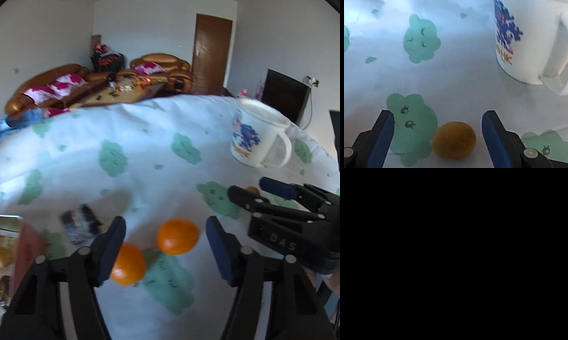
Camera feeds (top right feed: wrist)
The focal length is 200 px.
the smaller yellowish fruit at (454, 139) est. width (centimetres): 2.9
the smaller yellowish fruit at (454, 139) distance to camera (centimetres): 11.8
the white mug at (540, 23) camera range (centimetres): 11.6
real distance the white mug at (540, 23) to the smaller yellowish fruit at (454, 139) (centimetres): 9.5
